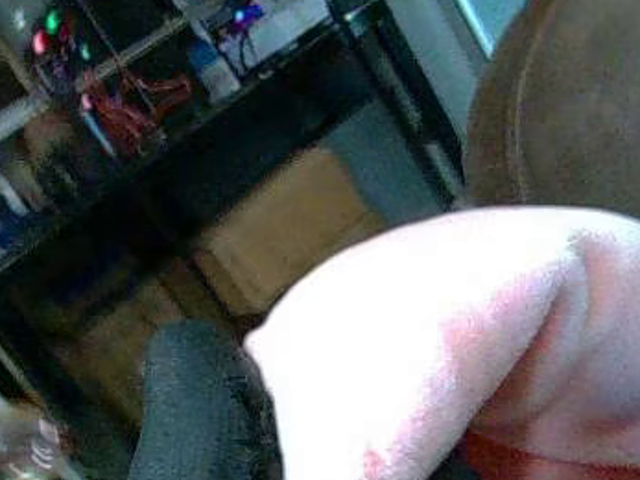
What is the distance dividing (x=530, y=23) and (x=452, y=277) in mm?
610

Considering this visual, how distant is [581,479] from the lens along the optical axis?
0.098 metres

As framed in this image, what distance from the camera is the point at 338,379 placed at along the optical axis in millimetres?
68

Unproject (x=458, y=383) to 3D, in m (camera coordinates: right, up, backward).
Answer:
(0.012, -0.013, -0.068)

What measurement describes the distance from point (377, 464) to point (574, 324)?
1.24 inches

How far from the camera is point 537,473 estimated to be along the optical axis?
99 millimetres

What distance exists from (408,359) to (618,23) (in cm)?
60.3

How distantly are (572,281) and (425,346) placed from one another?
0.071ft

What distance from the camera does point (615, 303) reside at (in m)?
0.085

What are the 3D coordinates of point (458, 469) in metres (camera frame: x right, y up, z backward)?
(0.012, -0.021, -0.068)

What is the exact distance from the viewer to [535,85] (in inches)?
24.38

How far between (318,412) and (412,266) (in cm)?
1.9

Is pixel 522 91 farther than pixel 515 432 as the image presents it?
Yes

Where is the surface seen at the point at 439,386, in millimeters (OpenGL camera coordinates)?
(10, -13, -67)

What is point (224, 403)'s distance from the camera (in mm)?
65

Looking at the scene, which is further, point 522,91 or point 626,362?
point 522,91

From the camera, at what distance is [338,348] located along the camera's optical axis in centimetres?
7.1

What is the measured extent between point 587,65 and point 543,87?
0.111 ft

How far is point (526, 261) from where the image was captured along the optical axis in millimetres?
80

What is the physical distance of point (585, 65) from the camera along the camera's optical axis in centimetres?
60.9
